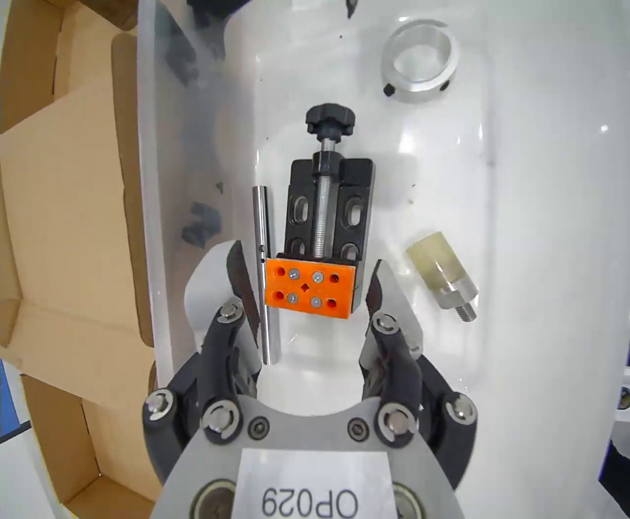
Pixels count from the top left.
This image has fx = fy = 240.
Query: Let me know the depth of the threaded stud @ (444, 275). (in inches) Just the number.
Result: 5.7
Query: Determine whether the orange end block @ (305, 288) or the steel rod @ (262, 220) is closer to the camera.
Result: orange end block
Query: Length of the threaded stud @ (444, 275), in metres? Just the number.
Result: 0.062
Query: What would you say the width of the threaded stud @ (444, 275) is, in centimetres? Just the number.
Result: 2.4
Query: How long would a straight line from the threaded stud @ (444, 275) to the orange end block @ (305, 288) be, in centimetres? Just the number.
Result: 8.6
